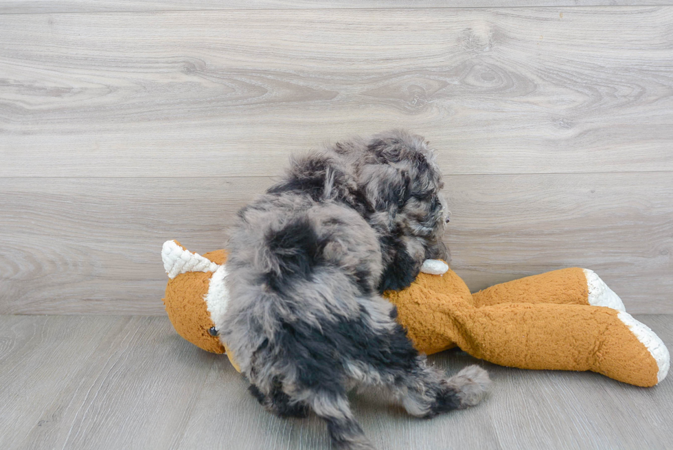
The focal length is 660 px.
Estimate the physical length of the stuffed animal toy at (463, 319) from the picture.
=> 58.0 cm
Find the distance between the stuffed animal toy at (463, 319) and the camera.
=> 76.0 cm
